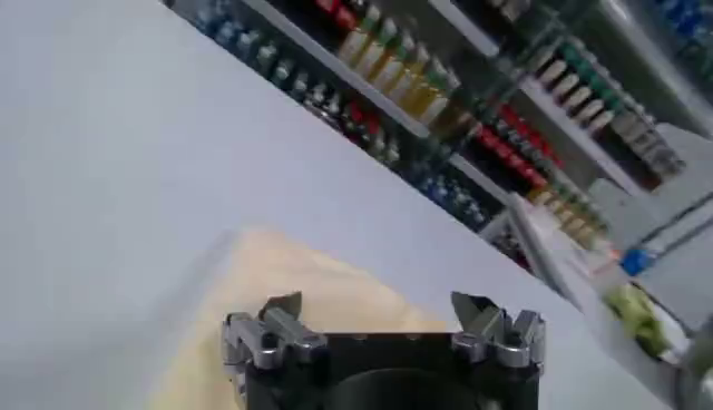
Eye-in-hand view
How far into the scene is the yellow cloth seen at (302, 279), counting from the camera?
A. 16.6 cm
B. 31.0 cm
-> B
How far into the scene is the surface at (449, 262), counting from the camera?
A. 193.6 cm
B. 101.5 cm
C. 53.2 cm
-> C
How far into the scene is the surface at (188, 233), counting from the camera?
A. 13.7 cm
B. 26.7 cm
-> B
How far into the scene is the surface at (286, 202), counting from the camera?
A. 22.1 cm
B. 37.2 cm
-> B
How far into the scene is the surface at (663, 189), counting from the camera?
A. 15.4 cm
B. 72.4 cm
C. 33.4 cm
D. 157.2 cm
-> D
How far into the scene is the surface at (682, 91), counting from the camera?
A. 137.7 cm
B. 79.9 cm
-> A
